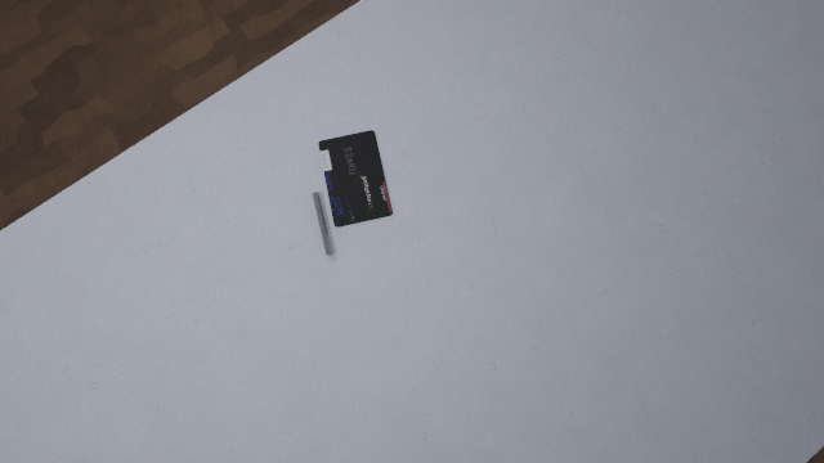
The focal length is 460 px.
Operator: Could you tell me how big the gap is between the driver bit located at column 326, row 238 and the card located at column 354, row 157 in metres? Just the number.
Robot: 0.007
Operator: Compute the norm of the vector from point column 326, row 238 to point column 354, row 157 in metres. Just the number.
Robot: 0.082
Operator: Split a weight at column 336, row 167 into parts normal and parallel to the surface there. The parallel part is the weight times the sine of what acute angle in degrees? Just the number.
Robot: 0
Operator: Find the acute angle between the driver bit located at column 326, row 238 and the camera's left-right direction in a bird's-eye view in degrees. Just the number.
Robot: 75
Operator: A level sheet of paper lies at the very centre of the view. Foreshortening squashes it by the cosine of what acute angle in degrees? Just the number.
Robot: 13
